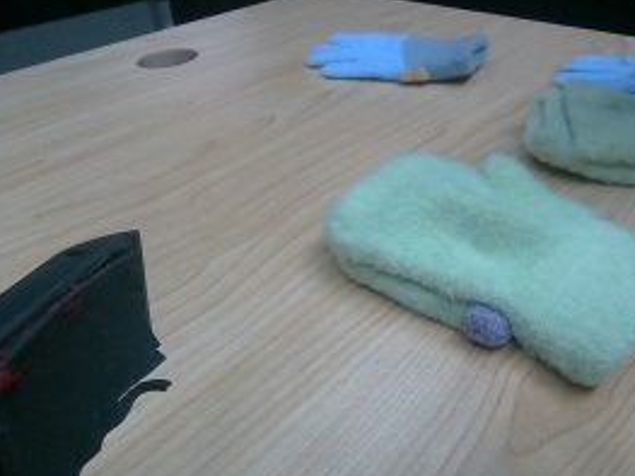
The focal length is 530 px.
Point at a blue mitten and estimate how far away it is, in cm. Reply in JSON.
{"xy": [404, 59], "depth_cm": 36.3}
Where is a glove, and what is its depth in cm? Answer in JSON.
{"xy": [457, 238], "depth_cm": 18.2}
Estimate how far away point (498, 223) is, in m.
0.191
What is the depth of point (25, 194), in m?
0.263
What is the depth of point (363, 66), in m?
0.367
